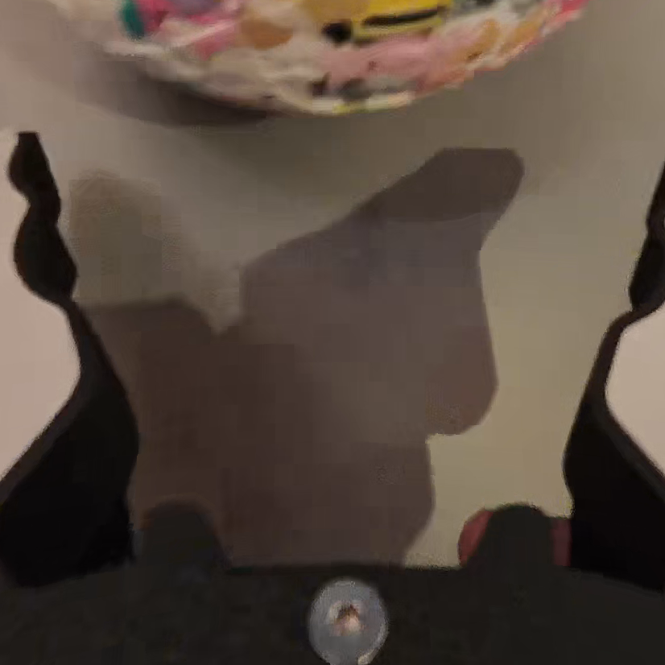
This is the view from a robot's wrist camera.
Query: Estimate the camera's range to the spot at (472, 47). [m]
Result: The estimated depth of the spot at (472, 47) from the camera is 0.079 metres.
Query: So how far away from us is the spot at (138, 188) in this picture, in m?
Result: Measured from the camera, the spot at (138, 188) is 0.151 metres away.
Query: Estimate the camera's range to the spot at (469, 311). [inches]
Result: The distance between the lens and the spot at (469, 311) is 6.7 inches.
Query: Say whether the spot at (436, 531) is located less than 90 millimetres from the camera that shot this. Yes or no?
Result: no
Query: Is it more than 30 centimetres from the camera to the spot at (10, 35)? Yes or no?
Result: no
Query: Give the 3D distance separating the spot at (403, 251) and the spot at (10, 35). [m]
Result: Taking depth into account, the spot at (403, 251) and the spot at (10, 35) are 0.108 metres apart.
